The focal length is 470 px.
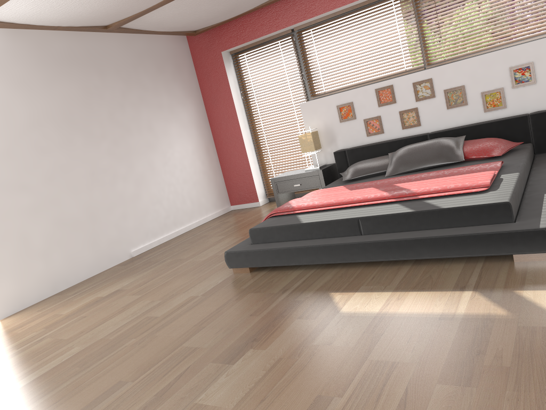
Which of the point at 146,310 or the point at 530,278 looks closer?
the point at 530,278

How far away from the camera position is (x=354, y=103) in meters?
5.34

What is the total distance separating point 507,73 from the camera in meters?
4.50

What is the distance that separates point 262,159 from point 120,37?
2.34 metres

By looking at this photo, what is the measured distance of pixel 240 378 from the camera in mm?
2094

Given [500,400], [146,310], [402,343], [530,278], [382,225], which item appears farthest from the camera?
[146,310]

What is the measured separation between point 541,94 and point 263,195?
11.7ft

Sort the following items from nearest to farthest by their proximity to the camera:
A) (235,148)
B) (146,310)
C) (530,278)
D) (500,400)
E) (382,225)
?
(500,400), (530,278), (382,225), (146,310), (235,148)

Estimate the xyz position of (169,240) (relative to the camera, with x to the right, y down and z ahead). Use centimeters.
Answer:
(-125, 43, 568)

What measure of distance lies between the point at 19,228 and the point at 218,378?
9.76 feet

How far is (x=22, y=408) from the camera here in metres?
2.32

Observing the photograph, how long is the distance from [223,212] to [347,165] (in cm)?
204

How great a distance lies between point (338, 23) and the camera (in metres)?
5.53

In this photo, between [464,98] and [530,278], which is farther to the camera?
[464,98]

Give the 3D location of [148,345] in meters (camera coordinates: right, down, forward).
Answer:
(-0.71, 0.80, 2.70)

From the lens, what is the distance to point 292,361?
212 centimetres

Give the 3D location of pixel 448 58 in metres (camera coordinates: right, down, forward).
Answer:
(1.85, -1.53, 4.97)

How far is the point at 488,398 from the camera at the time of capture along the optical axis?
157 cm

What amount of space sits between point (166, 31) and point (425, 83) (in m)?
2.99

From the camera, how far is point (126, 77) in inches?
214

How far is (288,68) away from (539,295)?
445 centimetres

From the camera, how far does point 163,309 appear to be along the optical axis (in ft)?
10.7

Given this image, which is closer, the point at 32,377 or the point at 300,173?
the point at 32,377
